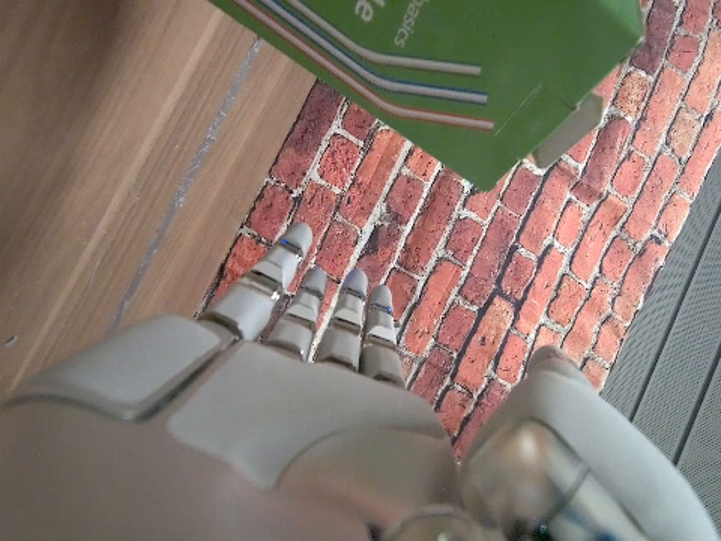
Of the point at 332,30 and the point at 514,41, which has the smaller depth?
=> the point at 514,41
Of the point at 582,316 and the green box located at 454,68, which has the smaller depth?
=> the green box located at 454,68
Of the point at 570,319 and the point at 171,30, which has the smaller depth?
=> the point at 171,30
Of the point at 254,120 and the point at 455,145, which has the smaller depth?
=> the point at 455,145
how far away is the green box located at 454,68 from the point at 455,145
=> 30mm
